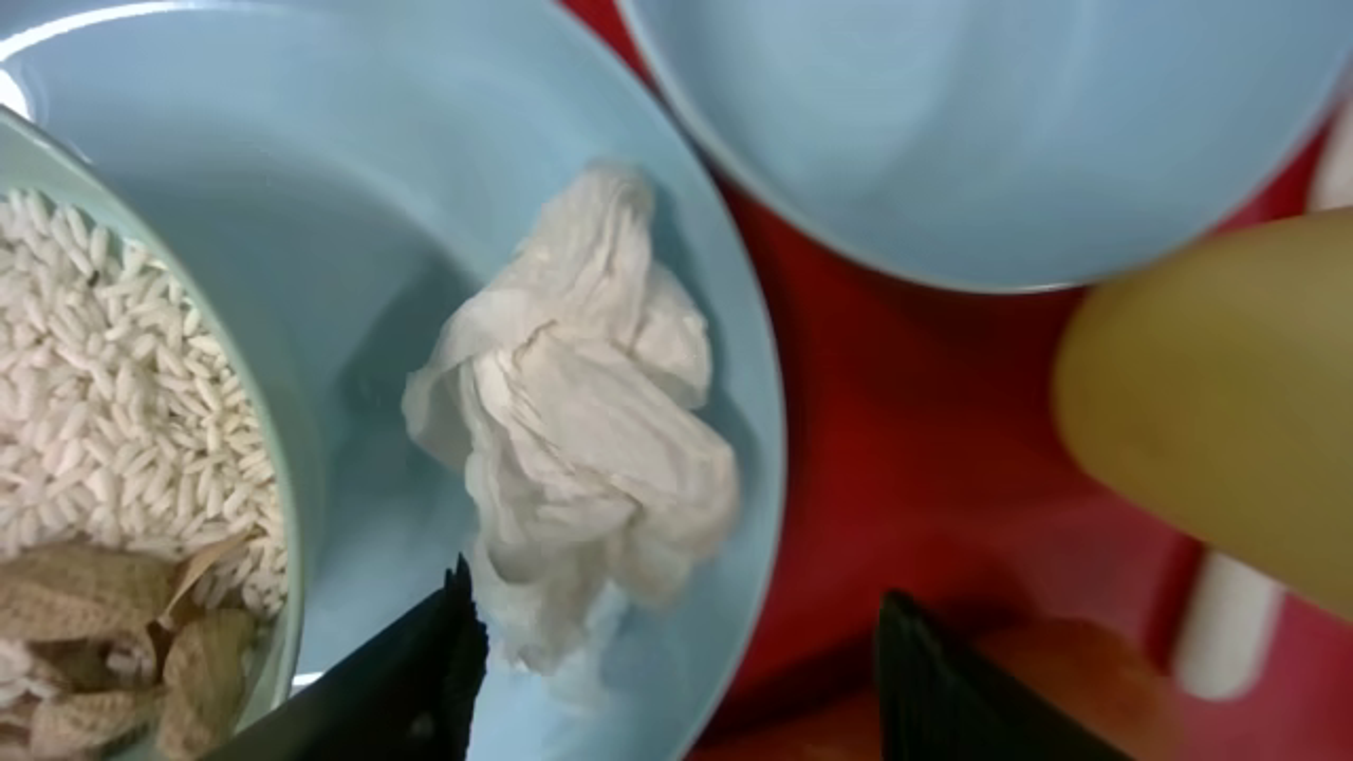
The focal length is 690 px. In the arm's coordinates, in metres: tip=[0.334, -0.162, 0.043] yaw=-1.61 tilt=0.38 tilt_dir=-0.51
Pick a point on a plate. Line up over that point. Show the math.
Plate: at (1003, 146)
Where the gripper would land: (652, 572)
Gap right in the picture ~ 0.075 m
Gap up in the picture ~ 0.077 m
Picture right, in the arm's axes = (cos(yaw), sin(yaw)) = (cos(-1.61), sin(-1.61)) = (-0.039, -0.999)
Picture up, in the arm's axes = (-sin(yaw), cos(yaw)) = (0.999, -0.039)
Move = gap right * picture right + gap up * picture up = 0.075 * (-0.039, -0.999) + 0.077 * (0.999, -0.039) = (0.074, -0.078) m
Target = tip + move = (0.334, -0.162) + (0.074, -0.078) = (0.408, -0.240) m
Length of the move = sqrt(0.074**2 + (-0.078)**2) = 0.108 m
Lined up before the move (within 0.02 m)? 0.108 >= 0.02, so no
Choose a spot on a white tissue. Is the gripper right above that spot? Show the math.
White tissue: at (557, 392)
Where the gripper would land: (652, 572)
Gap right in the picture ~ -0.015 m
Gap up in the picture ~ 0.030 m
Picture right, in the arm's axes = (cos(yaw), sin(yaw)) = (cos(-1.61), sin(-1.61)) = (-0.039, -0.999)
Picture up, in the arm's axes = (-sin(yaw), cos(yaw)) = (0.999, -0.039)
Move = gap right * picture right + gap up * picture up = -0.015 * (-0.039, -0.999) + 0.030 * (0.999, -0.039) = (0.031, 0.014) m
Target = tip + move = (0.334, -0.162) + (0.031, 0.014) = (0.365, -0.148) m
Length of the move = sqrt(0.031**2 + 0.014**2) = 0.034 m
Lined up (within 0.02 m)? 0.034 >= 0.02, so no
